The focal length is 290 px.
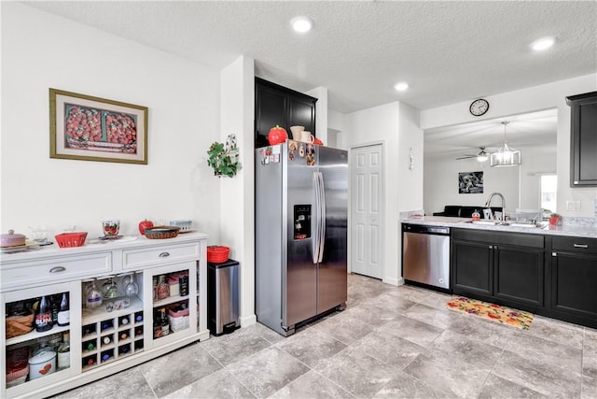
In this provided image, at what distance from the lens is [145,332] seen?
7.41 ft

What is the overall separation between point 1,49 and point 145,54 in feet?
3.24

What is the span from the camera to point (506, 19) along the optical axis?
2.21 meters

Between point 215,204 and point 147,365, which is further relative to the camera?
point 215,204

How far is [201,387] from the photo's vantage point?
1963 mm

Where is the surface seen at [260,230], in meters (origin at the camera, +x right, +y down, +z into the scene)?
(-0.39, 0.32, 2.95)

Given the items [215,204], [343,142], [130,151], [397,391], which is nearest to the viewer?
[397,391]

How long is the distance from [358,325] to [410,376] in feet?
2.78

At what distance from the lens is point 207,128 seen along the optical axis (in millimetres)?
3090

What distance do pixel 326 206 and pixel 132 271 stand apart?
6.04 ft

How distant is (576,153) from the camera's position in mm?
3145

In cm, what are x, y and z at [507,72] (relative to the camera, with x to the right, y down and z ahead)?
(232, -141, 316)

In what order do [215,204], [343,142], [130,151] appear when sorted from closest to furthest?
[130,151] → [215,204] → [343,142]

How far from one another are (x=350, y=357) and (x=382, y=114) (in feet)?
11.2

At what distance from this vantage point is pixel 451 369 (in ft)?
7.07

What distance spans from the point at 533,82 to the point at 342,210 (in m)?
2.80

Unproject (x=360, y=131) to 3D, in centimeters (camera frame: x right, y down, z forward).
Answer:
(102, -112, 467)

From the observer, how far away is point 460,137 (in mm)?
6219

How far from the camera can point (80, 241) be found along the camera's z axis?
2.03 metres

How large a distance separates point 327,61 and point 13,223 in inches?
118

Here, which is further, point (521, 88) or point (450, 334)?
point (521, 88)

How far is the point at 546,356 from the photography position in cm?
232

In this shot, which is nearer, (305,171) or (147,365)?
(147,365)
